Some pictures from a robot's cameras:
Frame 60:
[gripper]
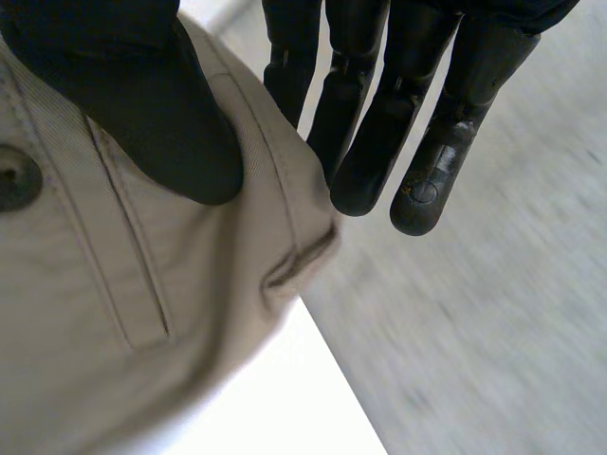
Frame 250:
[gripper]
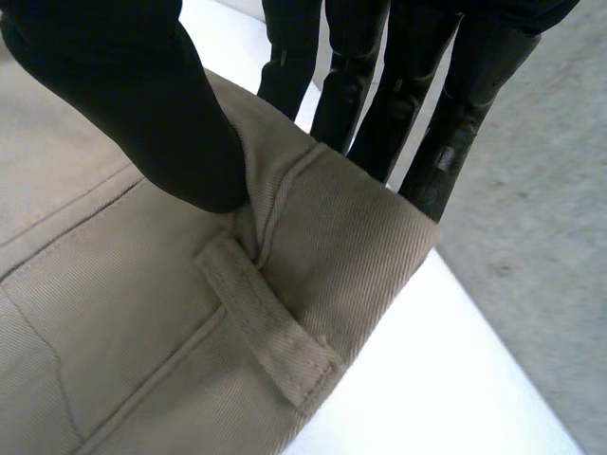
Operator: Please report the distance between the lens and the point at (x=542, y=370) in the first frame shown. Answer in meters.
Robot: Roughly 0.431 m from the viewpoint.
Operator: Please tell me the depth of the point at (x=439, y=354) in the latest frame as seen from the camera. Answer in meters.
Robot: 0.477 m or so.
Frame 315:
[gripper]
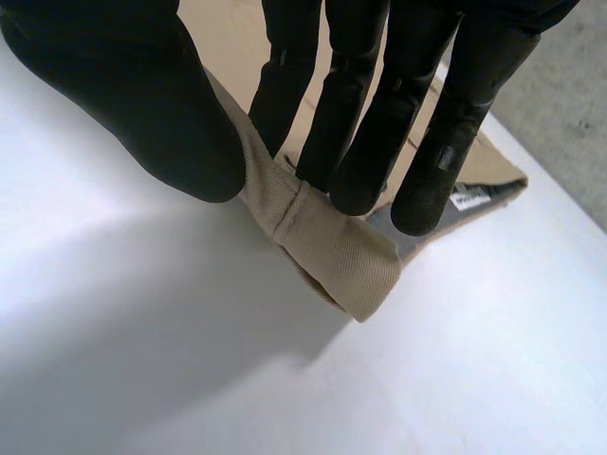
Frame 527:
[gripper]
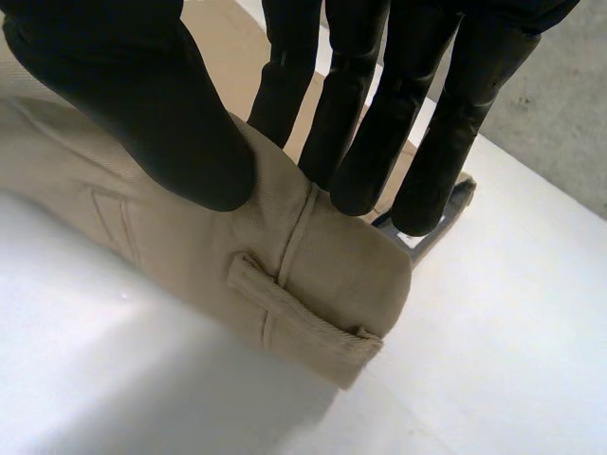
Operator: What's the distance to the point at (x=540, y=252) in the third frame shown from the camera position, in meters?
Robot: The camera is 0.369 m from the point at (x=540, y=252) in the third frame shown.
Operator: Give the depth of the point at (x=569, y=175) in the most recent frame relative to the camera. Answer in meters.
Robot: It's roughly 0.574 m from the lens.
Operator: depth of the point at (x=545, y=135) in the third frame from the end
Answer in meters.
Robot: Looks like 0.549 m.
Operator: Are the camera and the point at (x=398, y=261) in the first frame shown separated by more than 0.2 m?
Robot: Yes.
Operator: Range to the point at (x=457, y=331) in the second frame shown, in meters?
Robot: The camera is 0.542 m from the point at (x=457, y=331) in the second frame shown.
